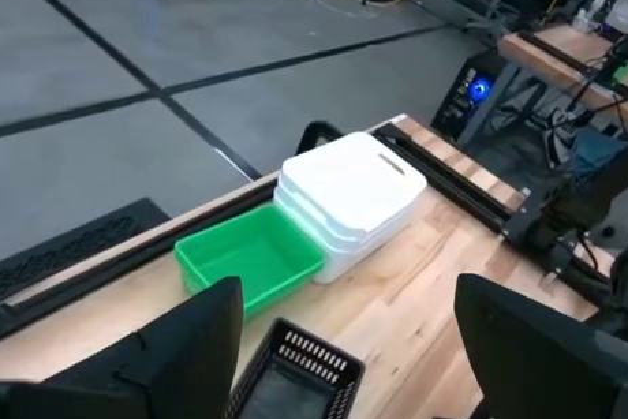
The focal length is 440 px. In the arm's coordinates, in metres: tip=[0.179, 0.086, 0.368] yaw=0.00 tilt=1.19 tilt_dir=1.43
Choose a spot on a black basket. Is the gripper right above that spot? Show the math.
Black basket: pixel (294, 350)
Going straight down, the gripper lands: below the image
Error right in the image ~ 0.090 m
Error up in the image ~ 0.202 m
Image right, in the arm's axes = (cos(yaw), sin(yaw)) = (cos(0.00), sin(0.00)) = (1.000, 0.000)
Image up, in the arm's axes = (-sin(yaw), cos(yaw)) = (0.000, 1.000)
Move = error right * image right + error up * image up = 0.090 * (1.000, 0.000) + 0.202 * (0.000, 1.000) = (0.090, 0.202) m
Goal = tip + move = (0.179, 0.086) + (0.090, 0.202) = (0.269, 0.288) m
Distance to move = sqrt(0.090**2 + 0.202**2) = 0.221 m
Lined up (within 0.02 m)? 0.221 >= 0.02, so no
